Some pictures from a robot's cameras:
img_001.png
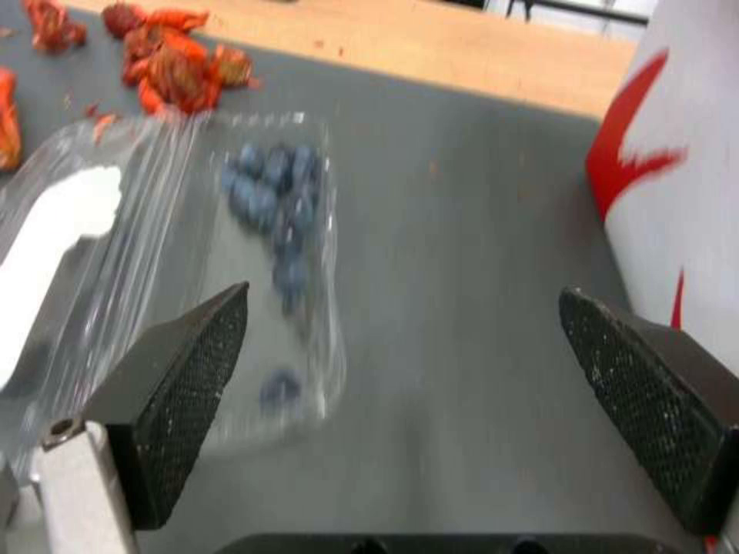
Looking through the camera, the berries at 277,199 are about 0.26 m away.
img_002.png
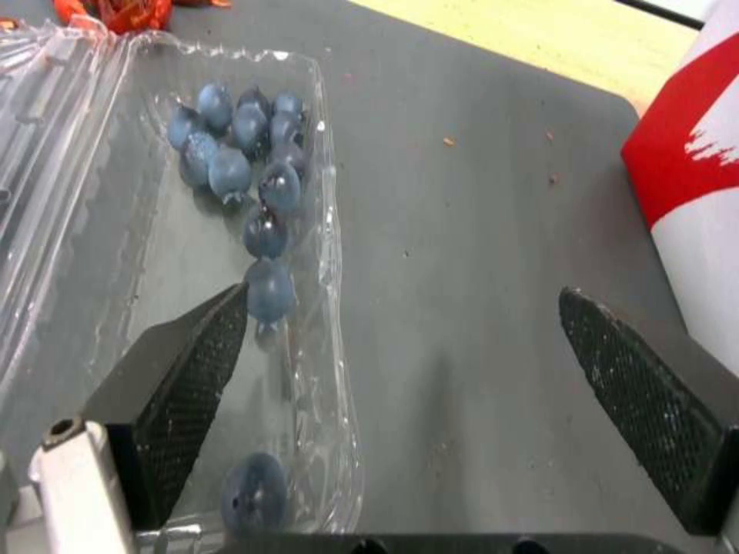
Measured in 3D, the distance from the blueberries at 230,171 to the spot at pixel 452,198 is 0.13 m.
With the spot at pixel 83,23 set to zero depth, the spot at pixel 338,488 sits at -0.10 m.
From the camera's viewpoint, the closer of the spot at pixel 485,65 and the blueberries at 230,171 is the blueberries at 230,171.
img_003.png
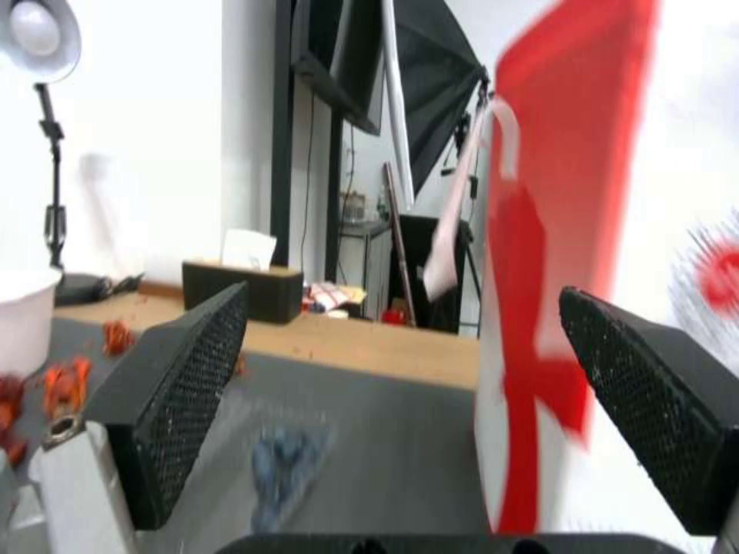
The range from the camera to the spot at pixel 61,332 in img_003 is 0.62 m.
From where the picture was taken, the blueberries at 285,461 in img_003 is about 0.39 m away.
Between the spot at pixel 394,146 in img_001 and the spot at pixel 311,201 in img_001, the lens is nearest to the spot at pixel 311,201 in img_001.
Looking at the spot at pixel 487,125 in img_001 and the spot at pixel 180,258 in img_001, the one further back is the spot at pixel 487,125 in img_001.
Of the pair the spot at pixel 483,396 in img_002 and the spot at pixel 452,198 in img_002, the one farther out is the spot at pixel 452,198 in img_002.
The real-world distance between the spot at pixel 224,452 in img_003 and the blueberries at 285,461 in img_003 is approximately 0.07 m.
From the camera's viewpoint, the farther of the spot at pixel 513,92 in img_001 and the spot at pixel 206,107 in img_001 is the spot at pixel 513,92 in img_001.
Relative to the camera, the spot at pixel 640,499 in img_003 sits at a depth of 0.17 m.
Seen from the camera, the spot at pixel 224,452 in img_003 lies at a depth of 0.39 m.
